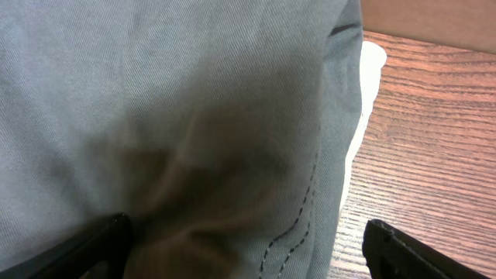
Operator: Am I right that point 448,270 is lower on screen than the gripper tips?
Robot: Yes.
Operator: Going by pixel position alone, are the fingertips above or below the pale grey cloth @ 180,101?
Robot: Below.
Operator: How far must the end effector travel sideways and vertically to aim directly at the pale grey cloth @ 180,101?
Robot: Left by 2.3cm / up by 4.6cm.
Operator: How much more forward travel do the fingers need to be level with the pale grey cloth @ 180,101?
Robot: 1.4cm.
